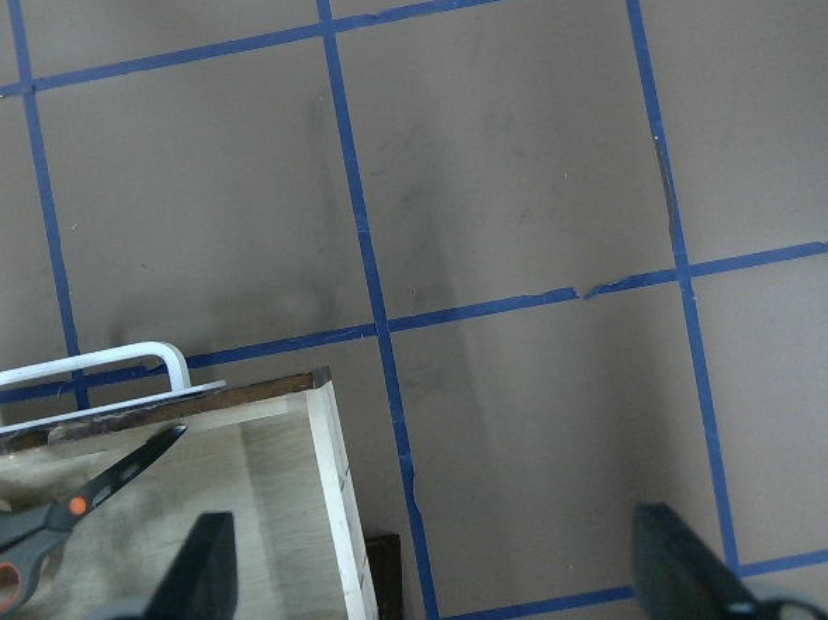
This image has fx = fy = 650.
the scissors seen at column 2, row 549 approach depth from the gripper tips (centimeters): 18.7
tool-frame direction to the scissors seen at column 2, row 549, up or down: down
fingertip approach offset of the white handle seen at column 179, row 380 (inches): 8.2
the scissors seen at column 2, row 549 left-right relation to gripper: left
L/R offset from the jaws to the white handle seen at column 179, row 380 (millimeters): left 127
